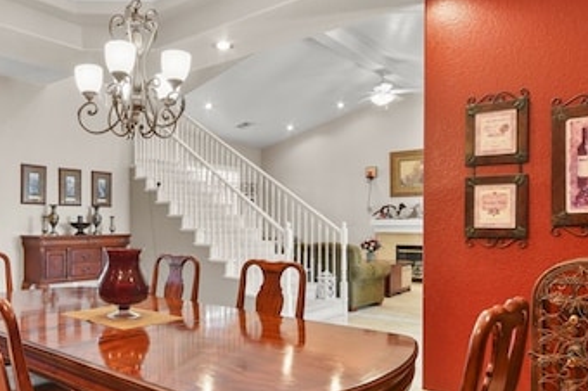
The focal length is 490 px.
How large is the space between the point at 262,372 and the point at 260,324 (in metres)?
0.72

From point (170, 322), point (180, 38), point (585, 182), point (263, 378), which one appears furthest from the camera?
point (180, 38)

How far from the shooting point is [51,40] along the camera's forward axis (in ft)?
12.8

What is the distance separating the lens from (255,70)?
312 inches

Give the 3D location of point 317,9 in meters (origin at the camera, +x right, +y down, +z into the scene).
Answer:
(0.13, -1.33, 3.75)

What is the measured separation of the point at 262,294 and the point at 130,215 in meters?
4.62

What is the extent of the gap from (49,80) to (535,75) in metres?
4.92

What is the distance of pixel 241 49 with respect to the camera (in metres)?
4.50

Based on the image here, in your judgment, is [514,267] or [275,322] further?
[514,267]

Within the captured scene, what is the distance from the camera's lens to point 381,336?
2079mm

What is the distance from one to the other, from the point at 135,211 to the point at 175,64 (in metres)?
4.54

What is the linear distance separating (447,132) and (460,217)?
550 mm

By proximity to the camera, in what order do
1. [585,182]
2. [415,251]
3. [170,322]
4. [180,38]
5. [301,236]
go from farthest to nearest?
[415,251], [301,236], [180,38], [585,182], [170,322]

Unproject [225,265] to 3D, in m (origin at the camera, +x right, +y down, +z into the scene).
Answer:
(-0.84, 0.85, 5.88)

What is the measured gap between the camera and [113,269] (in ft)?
6.85

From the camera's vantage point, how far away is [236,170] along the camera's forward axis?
8.23m

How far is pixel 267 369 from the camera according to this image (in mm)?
1529

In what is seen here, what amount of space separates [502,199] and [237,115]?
7051mm

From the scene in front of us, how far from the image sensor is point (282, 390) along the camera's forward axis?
52.8 inches

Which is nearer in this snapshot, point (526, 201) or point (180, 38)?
point (526, 201)

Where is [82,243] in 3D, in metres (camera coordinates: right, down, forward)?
(-2.62, 0.59, 5.71)

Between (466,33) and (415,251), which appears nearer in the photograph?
(466,33)

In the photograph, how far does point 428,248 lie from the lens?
140 inches
